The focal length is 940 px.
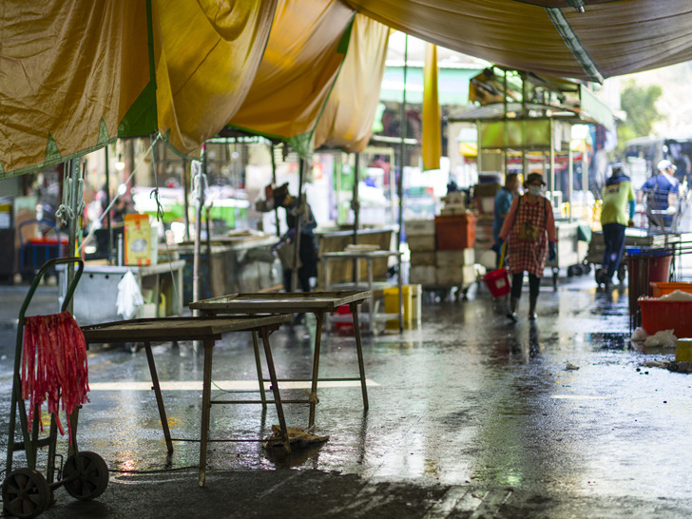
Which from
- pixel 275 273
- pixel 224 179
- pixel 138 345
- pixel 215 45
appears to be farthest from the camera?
pixel 224 179

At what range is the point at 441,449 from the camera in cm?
607

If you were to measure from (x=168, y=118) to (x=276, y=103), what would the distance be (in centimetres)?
335

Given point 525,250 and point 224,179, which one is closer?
point 525,250

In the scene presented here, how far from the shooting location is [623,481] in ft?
17.2

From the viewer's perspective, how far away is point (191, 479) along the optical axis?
18.0ft

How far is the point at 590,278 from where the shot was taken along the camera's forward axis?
20402 millimetres

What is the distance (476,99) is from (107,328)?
13.8 metres

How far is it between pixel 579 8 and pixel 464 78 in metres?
16.3

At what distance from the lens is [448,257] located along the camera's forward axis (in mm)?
16166

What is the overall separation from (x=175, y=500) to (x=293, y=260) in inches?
323

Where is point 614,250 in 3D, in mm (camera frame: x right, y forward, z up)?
(4677, 16579, 155)

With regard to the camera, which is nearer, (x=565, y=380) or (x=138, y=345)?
(x=565, y=380)

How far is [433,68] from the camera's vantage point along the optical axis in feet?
39.9

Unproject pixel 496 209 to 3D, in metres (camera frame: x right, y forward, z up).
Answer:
(2.57, 16.21, 0.85)

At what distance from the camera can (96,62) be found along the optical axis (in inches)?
253

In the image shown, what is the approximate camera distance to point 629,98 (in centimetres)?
5133

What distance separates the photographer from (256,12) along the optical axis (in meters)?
7.43

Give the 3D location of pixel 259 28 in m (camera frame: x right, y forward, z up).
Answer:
(-0.70, 7.61, 1.87)

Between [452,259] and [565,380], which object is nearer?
[565,380]

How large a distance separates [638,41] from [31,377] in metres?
6.45

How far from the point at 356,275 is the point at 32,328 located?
27.5ft

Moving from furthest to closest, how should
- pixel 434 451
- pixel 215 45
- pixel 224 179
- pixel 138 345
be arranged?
pixel 224 179
pixel 138 345
pixel 215 45
pixel 434 451
